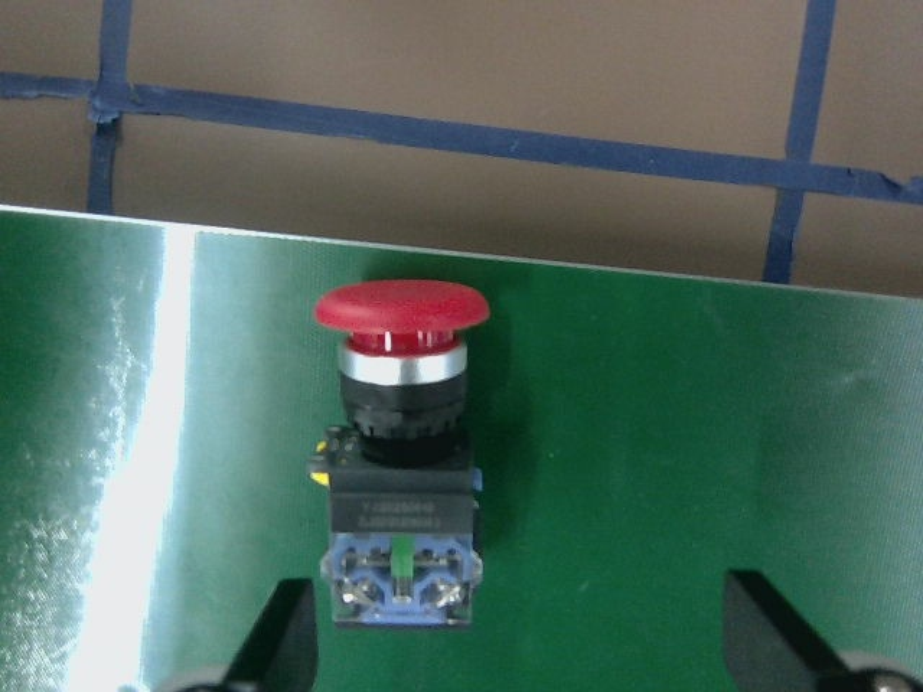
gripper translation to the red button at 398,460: Left 27 mm / up 31 mm / back 1 mm
